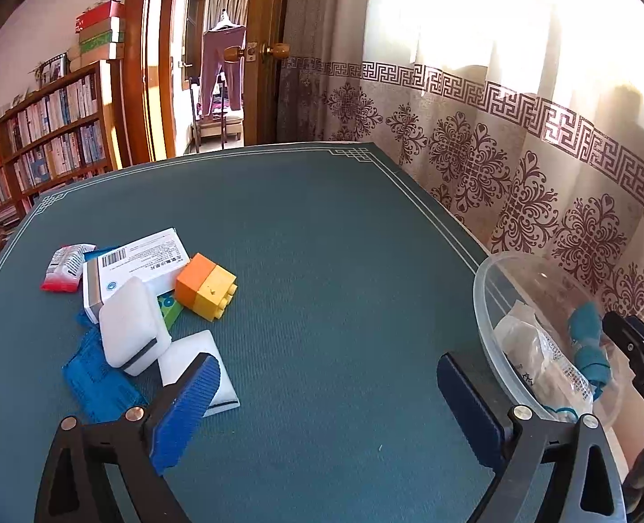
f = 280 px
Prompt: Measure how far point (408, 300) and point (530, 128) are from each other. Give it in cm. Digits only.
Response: 25.0

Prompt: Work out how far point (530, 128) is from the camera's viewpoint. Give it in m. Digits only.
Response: 0.223

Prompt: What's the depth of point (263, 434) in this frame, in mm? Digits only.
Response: 149

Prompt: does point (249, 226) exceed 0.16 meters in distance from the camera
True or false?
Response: true

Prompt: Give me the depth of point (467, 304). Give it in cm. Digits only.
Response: 24.6

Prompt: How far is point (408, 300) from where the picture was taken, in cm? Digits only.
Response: 24.5

